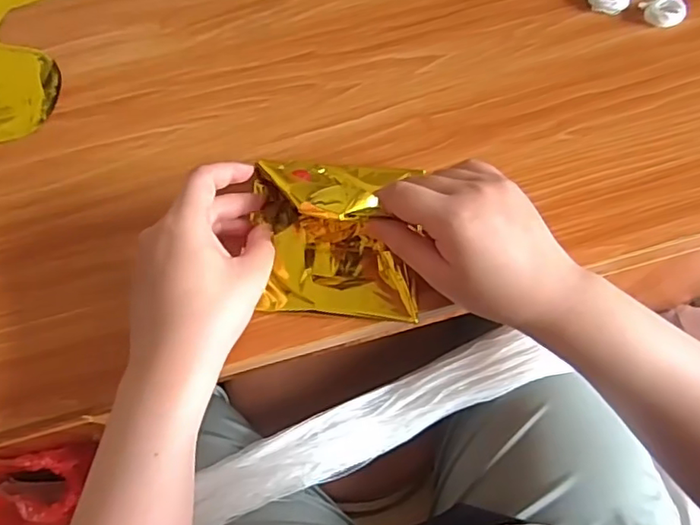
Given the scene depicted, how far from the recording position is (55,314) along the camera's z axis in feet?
1.309

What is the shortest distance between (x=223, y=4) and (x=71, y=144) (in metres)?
0.176

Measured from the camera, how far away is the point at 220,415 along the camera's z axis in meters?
0.606

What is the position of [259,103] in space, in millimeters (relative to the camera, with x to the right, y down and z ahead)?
(-73, -128, 452)

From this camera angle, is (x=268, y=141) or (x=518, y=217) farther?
(x=268, y=141)

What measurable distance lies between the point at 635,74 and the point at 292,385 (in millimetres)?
468

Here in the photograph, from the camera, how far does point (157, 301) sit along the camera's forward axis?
33.0 centimetres

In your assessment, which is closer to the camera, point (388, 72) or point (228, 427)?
point (388, 72)

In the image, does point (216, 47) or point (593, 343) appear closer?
point (593, 343)

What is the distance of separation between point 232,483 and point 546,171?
0.386 meters

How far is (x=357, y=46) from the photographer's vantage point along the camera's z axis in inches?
18.31

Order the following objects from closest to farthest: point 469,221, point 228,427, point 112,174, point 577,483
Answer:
point 469,221 < point 112,174 < point 577,483 < point 228,427

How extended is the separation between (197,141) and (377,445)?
34.4 centimetres

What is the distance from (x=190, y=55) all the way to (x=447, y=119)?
21.8 cm

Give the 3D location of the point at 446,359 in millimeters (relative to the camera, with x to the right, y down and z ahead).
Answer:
(98, 98, 603)

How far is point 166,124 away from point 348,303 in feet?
0.675

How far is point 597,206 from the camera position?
41.6 centimetres

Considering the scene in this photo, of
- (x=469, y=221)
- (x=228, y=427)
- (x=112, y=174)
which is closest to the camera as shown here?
(x=469, y=221)

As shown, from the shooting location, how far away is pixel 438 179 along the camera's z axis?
356mm

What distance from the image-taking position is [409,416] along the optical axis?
589 mm

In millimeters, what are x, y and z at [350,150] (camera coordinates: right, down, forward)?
(0, -86, 434)

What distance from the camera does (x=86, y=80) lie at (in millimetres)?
460

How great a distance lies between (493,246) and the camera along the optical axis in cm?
33.8
